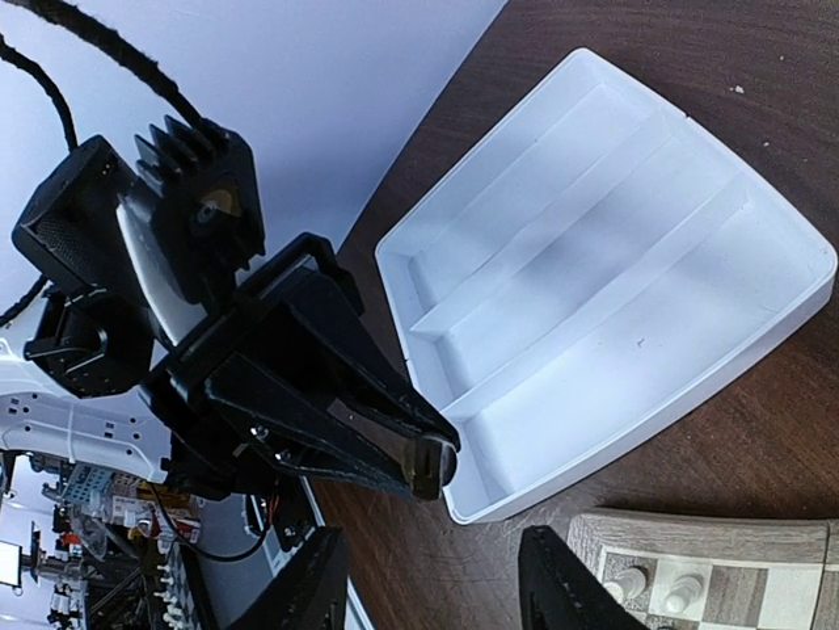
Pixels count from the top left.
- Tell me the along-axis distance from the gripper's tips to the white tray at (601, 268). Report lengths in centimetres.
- 21.6 cm.
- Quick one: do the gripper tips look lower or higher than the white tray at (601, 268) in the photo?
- Lower.
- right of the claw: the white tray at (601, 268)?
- Yep.
